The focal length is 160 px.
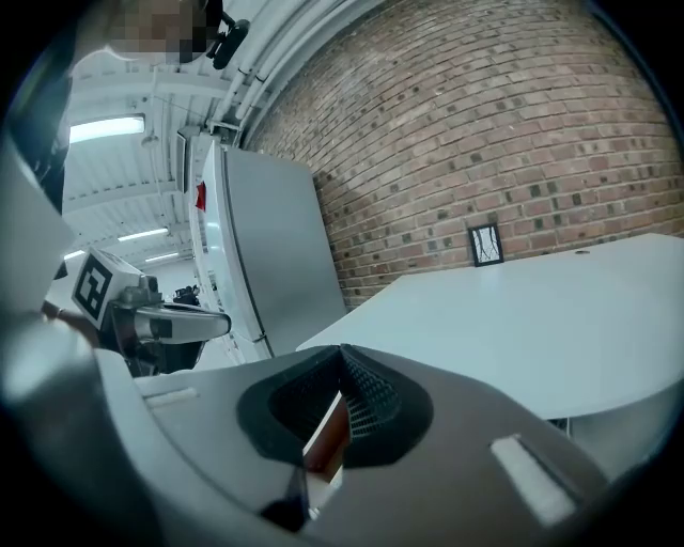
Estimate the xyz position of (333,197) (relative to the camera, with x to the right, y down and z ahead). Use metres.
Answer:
(-0.049, -0.414, 0.918)

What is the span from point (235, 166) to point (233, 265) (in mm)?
437

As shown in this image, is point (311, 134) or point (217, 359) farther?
point (217, 359)

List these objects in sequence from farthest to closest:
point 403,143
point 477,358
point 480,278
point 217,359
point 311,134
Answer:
point 217,359
point 311,134
point 403,143
point 480,278
point 477,358

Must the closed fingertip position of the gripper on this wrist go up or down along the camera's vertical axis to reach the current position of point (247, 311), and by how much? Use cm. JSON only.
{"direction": "down", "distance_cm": 11.7}

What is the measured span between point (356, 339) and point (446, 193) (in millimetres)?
636

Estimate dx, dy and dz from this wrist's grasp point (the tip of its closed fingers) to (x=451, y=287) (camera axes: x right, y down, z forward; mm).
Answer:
(330, 10, 317)

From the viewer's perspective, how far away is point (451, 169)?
1.686 ft

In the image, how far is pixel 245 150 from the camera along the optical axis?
1.626m

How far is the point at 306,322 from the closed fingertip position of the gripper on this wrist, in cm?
69.1

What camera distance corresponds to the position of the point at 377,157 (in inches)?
27.31

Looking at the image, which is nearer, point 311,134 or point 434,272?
point 434,272

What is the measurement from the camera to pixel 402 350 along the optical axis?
234 mm

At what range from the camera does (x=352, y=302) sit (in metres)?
1.009

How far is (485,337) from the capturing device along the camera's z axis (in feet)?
0.618

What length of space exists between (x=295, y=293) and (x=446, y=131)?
96.1cm

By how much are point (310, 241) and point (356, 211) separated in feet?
0.975

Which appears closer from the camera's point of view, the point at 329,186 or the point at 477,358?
the point at 477,358

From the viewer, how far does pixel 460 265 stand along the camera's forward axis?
0.580m

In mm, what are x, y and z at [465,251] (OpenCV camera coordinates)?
(494, -60, 556)

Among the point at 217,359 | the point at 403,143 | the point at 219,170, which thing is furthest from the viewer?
the point at 217,359

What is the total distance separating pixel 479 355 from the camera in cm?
16.2

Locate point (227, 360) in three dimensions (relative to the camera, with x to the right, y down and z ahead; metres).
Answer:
(-1.500, 1.229, 1.672)

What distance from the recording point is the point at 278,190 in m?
0.720

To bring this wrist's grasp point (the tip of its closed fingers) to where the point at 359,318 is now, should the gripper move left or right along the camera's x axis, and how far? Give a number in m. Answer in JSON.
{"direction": "right", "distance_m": 0.052}

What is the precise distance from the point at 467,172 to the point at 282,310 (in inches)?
37.04

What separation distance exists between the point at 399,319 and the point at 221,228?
2.136 feet
